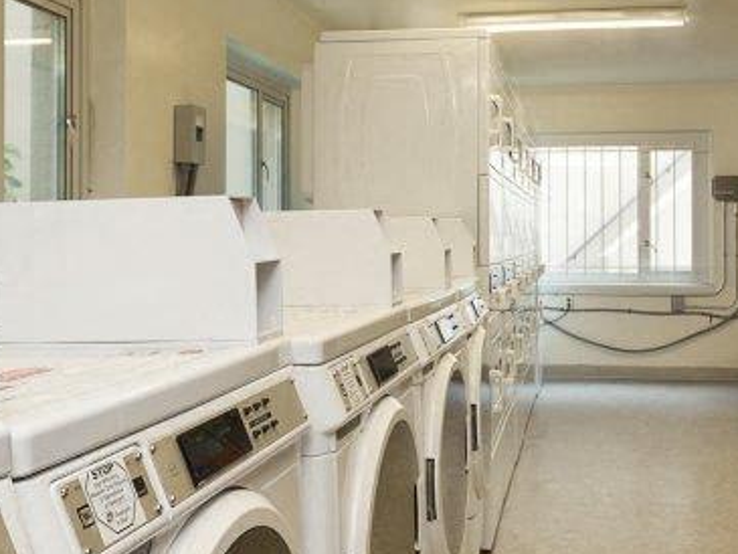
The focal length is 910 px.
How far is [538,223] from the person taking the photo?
659 cm

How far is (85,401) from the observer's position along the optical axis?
89cm

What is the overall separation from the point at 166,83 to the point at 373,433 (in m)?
2.10

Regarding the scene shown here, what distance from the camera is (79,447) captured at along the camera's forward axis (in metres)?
0.82

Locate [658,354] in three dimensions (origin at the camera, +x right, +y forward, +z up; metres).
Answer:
(2.25, 6.90, -0.61)

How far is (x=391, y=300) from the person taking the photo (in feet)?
6.62

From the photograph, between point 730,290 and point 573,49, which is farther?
point 730,290

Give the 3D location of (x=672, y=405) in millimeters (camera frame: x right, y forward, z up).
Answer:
(2013, 5879, -857)

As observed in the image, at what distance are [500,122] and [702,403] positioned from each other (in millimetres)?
3264

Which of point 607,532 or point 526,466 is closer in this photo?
point 607,532

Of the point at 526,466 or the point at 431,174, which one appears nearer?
the point at 431,174

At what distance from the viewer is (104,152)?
9.99ft

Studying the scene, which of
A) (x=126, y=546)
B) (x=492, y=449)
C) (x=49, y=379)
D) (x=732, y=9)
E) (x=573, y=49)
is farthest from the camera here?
(x=573, y=49)

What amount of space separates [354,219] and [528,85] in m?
5.23

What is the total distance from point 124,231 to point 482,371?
1697 mm

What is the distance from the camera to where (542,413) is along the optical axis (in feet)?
18.8

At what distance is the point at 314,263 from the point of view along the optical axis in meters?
2.07

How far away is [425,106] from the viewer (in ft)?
10.7

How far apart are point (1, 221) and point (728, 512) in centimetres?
316

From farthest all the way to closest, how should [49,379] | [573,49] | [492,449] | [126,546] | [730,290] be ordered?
1. [730,290]
2. [573,49]
3. [492,449]
4. [49,379]
5. [126,546]

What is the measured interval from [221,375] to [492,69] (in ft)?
8.11

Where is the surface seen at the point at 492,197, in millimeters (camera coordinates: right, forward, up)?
(459, 3335, 297)

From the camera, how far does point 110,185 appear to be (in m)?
3.04
